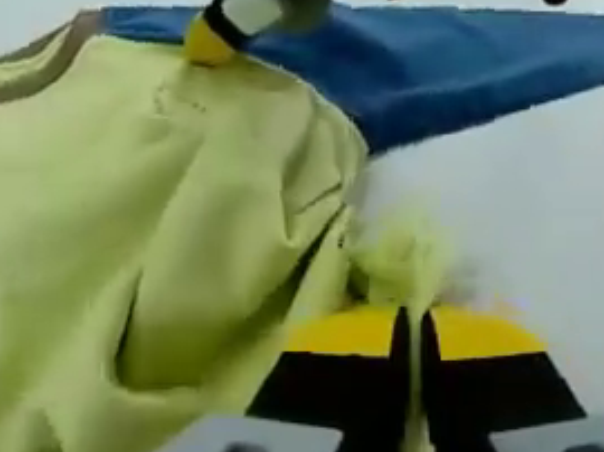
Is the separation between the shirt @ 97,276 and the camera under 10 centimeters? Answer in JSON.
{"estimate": false}
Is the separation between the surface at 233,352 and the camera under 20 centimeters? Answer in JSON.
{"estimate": true}
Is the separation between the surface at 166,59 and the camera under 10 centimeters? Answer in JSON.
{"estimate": false}
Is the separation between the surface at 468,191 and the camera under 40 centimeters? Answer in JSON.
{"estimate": true}
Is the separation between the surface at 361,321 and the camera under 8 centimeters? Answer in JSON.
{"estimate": false}
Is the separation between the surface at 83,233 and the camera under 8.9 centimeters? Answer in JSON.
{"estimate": false}
